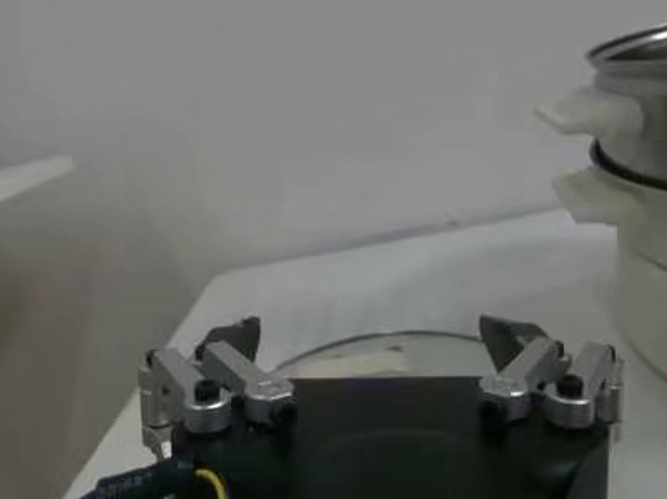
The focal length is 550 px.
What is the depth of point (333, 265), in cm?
72.1
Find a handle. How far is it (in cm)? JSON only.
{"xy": [597, 113], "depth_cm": 33.0}
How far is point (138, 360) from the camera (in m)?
0.865
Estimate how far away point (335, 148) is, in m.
0.738
